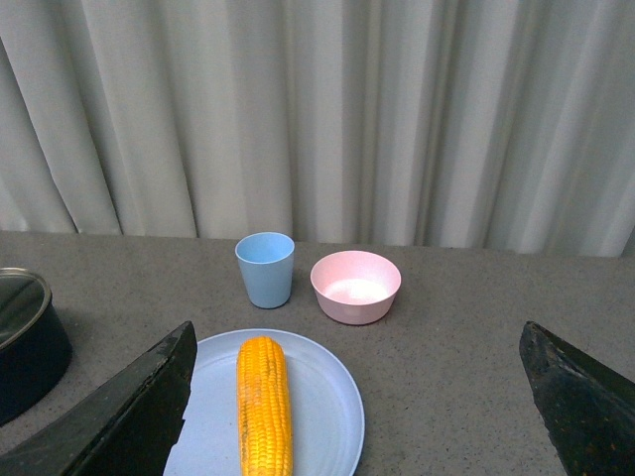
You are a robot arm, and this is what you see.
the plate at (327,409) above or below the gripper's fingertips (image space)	below
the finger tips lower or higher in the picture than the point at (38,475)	higher
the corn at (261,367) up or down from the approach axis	down
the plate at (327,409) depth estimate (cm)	39
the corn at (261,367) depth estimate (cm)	38
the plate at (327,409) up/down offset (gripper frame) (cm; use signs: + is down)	27
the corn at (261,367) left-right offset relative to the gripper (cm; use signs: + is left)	6
